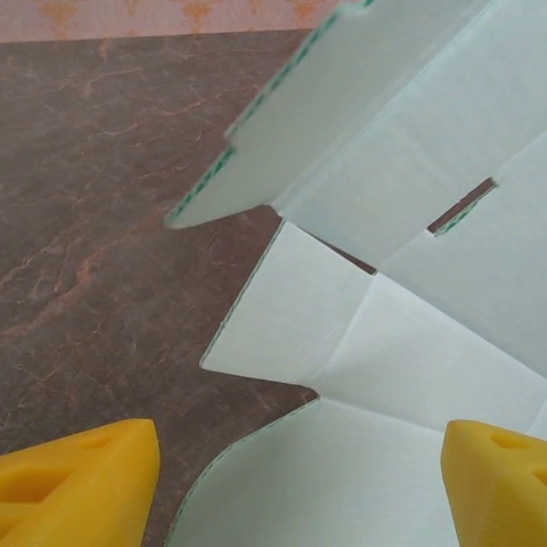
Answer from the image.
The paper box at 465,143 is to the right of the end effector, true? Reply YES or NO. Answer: YES
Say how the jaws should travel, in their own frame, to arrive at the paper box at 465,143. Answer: right by 38 millimetres, then up by 54 millimetres, then forward by 38 millimetres
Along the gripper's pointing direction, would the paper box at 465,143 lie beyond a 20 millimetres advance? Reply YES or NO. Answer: YES
